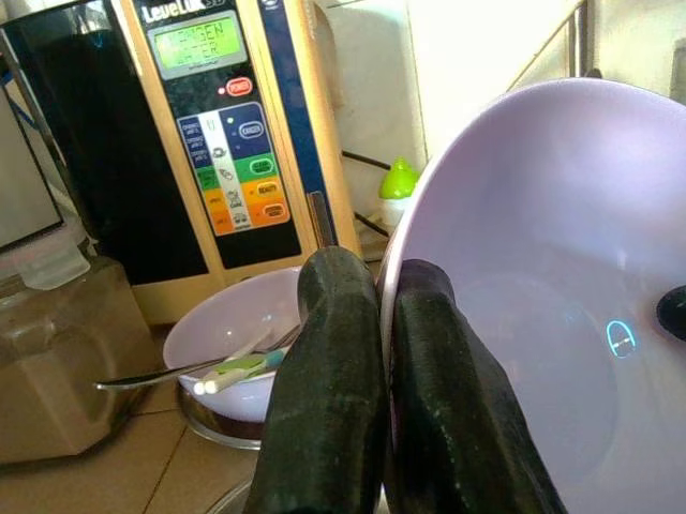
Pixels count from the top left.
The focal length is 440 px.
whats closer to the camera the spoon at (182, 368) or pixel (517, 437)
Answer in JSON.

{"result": "pixel (517, 437)"}

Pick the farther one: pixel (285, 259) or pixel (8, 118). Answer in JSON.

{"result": "pixel (285, 259)"}

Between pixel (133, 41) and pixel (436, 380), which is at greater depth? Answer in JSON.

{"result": "pixel (133, 41)"}

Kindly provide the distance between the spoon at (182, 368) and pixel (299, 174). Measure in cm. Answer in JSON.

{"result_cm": 17.6}

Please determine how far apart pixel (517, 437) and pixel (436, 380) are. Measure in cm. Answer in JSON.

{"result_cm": 1.2}

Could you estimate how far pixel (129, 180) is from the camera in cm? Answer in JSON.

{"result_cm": 35.7}

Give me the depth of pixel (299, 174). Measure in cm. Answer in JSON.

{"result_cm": 35.5}

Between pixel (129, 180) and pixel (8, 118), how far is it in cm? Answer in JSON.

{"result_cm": 9.1}

